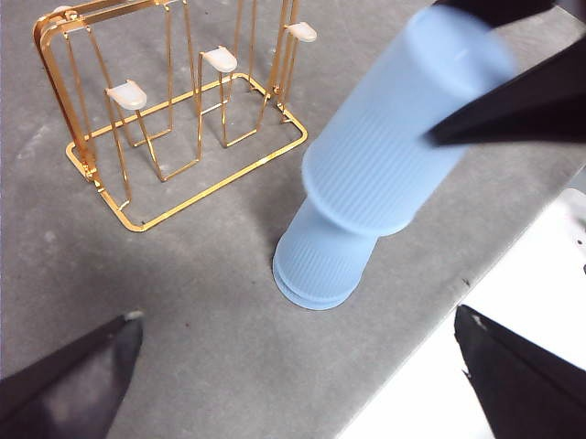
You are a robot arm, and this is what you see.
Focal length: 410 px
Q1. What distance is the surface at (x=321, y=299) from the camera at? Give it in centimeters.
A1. 36.4 centimeters

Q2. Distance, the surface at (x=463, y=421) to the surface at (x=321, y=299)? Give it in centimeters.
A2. 16.0 centimeters

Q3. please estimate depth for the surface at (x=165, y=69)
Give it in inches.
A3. 20.1 inches

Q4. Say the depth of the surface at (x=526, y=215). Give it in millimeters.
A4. 496 millimeters

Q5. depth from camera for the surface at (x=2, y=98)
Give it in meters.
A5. 0.442 meters

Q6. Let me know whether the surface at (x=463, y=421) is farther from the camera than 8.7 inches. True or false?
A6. True

